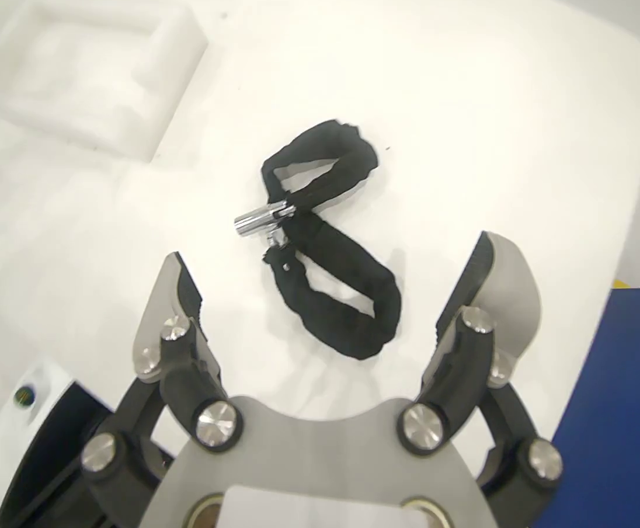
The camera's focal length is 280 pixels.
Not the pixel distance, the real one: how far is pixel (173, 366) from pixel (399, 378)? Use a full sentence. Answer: Measured point to point, pixel (173, 366) and pixel (399, 378) are 20.7 centimetres apart.
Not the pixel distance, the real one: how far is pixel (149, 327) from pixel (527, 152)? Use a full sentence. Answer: Measured point to point, pixel (149, 327) and pixel (527, 152) are 31.6 centimetres apart.
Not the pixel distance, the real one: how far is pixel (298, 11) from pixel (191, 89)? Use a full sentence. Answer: Measured point to point, pixel (298, 11) and pixel (191, 89) are 14.6 centimetres apart.
